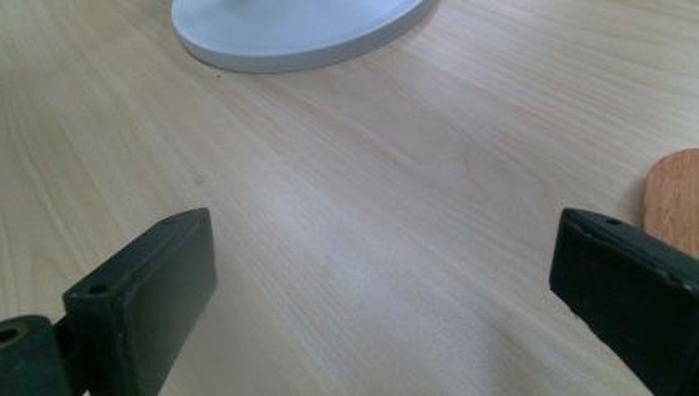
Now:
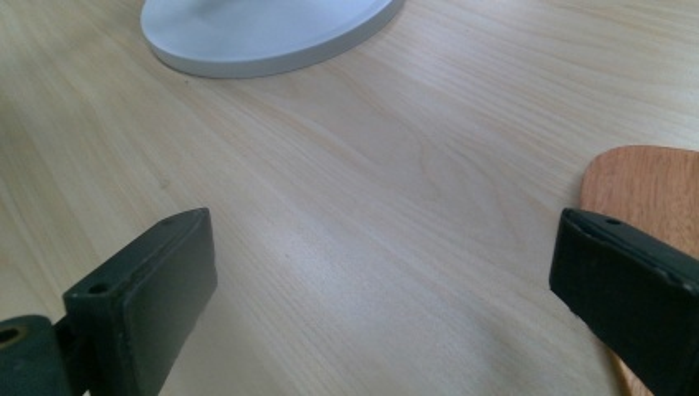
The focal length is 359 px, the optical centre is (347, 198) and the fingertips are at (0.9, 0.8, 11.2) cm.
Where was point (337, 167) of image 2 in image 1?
[377, 166]
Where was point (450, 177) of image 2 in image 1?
[498, 178]
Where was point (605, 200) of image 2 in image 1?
[672, 206]
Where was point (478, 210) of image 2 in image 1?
[529, 213]
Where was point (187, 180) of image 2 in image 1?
[222, 177]
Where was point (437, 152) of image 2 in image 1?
[483, 152]
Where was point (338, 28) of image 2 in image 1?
[373, 23]
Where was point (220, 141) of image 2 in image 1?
[255, 137]
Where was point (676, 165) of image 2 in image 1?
out of view
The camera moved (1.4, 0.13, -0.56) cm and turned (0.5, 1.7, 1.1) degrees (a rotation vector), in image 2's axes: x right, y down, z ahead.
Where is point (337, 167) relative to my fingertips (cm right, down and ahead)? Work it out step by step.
Match in image 1: (377, 166)
Lens distortion: small
Without the rotation = (377, 166) rotated by (-0.5, -1.7, -1.1) degrees = (366, 169)
Parallax in x = 366 - 337 = 29 px
Pixels from centre = 366 - 347 = 19 px
Depth = (focal length * move right - pixels from centre * move ahead) / parallax = (359 * 1.4 - 19 * (-0.56)) / 29 = (502.6 - (-10.64)) / 29 = 513.24 / 29 = 17.7 cm
Right of the camera = (x - centre x) * depth / focal length = (337 - 347) * 17.7 / 359 = -0.5 cm
Down from the camera = (y - centre y) * depth / focal length = (167 - 198) * 17.7 / 359 = -1.5 cm
From the fingertips = (right, down, depth) - fingertips = (-0.5, -1.5, 17.7) - (0.9, 0.8, 11.2) = (-1.4, -2.3, 6.5) cm
If I closed now, would that point be between the fingertips? no
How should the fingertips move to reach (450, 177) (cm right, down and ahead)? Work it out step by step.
Match in image 1: (498, 178)
Lens distortion: small
Without the rotation = (498, 178) rotated by (-0.5, -1.7, -1.1) degrees = (485, 179)
Parallax in x = 485 - 450 = 35 px
Pixels from centre = 485 - 347 = 138 px
Depth = (focal length * move right - pixels from centre * move ahead) / parallax = (359 * 1.4 - 138 * (-0.56)) / 35 = (502.6 - (-77.28)) / 35 = 579.88 / 35 = 16.6 cm
Right of the camera = (x - centre x) * depth / focal length = (450 - 347) * 16.6 / 359 = 4.8 cm
Down from the camera = (y - centre y) * depth / focal length = (177 - 198) * 16.6 / 359 = -1.0 cm
From the fingertips = (right, down, depth) - fingertips = (4.8, -1.0, 16.6) - (0.9, 0.8, 11.2) = (3.9, -1.8, 5.4) cm
If I closed now, would that point be between the fingertips? no
